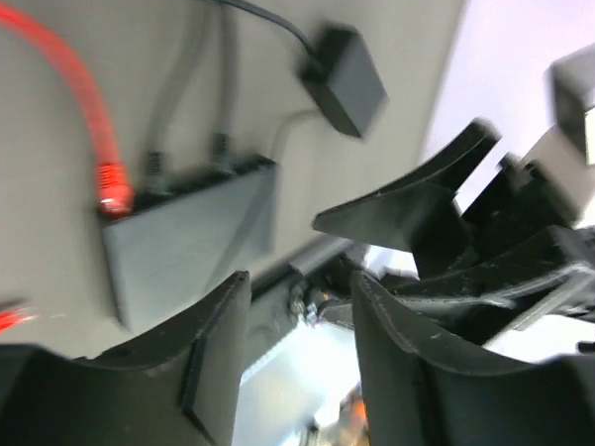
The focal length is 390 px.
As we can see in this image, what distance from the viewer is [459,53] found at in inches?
25.03

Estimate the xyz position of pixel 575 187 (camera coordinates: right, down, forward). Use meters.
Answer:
(0.138, -0.017, 0.190)

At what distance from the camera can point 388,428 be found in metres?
0.085

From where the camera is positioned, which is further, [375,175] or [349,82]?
[375,175]

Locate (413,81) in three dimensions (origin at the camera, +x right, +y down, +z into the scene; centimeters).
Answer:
(16.7, -20.3, 55.8)

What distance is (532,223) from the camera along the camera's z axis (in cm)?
18.9

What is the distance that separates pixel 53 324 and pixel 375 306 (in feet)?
0.835

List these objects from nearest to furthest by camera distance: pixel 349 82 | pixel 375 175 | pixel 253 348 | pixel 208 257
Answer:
pixel 208 257 → pixel 349 82 → pixel 253 348 → pixel 375 175

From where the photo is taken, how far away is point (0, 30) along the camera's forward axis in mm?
179

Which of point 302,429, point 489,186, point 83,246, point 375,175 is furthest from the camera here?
point 302,429

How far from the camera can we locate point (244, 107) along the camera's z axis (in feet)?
1.050

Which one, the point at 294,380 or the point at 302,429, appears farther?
the point at 302,429

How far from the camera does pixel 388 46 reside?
0.460 metres

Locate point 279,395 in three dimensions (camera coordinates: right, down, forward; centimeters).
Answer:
(-3.1, 29.8, 65.9)

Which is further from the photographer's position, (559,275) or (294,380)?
(294,380)

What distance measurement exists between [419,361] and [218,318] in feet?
0.168

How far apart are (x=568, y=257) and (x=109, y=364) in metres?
0.166

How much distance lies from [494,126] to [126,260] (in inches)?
24.41

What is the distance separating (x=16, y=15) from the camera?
0.181 metres

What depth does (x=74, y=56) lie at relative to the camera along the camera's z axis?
20.7 cm

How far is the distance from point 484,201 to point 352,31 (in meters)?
0.200

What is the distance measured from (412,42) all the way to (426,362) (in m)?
0.524

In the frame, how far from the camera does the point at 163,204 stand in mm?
267
